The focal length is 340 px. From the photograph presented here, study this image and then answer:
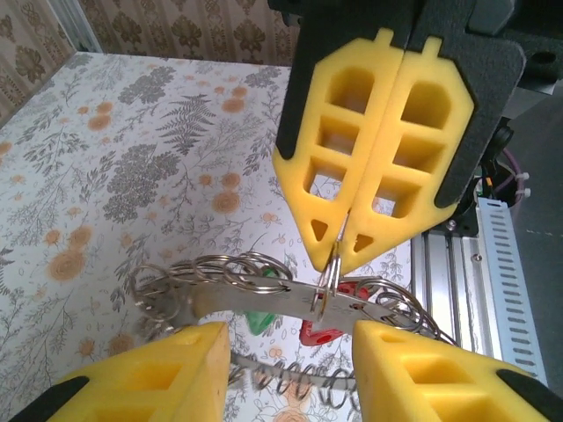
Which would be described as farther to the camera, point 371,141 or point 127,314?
point 127,314

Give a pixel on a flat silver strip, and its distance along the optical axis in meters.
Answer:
[264,297], 0.114 meters

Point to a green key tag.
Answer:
[259,318]

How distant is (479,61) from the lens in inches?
3.08

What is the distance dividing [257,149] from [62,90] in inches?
16.94

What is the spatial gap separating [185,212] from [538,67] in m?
0.439

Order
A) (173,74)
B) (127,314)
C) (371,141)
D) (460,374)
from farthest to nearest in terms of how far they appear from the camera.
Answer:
(173,74), (127,314), (371,141), (460,374)

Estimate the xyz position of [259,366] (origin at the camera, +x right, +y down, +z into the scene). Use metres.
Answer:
(-0.026, 0.164, 0.362)

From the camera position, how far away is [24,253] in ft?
1.487

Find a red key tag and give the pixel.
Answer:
(327, 332)

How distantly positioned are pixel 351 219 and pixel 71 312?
0.428m

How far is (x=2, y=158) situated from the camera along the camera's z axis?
0.562 meters

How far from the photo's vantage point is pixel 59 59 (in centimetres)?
75.4

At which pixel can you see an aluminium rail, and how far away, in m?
(445, 277), 0.413 m

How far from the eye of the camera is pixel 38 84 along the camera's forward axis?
70.8cm

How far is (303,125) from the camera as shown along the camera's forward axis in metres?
0.092

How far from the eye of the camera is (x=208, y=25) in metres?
0.713

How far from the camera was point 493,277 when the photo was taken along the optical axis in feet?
1.345

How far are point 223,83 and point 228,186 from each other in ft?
0.850

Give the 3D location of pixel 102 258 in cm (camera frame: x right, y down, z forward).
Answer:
(-23.8, 6.1, 44.5)
